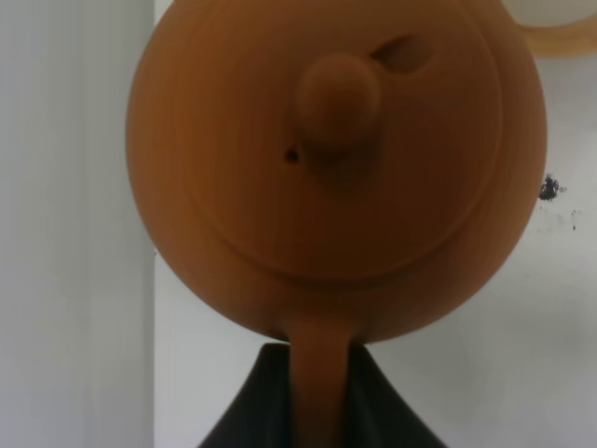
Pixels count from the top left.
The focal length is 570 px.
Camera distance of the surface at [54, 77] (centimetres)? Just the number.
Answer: 33.9
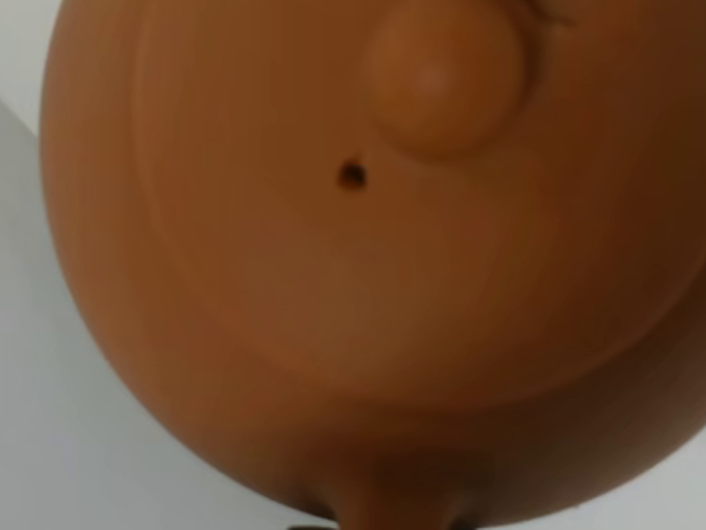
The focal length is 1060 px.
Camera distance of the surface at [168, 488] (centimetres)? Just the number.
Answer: 46.9
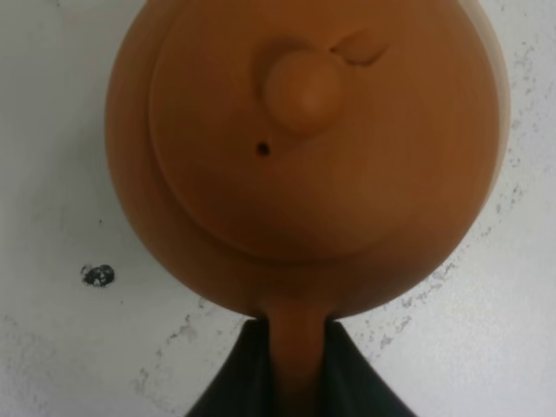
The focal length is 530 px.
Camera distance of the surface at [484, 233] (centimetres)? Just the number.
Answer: 17.3
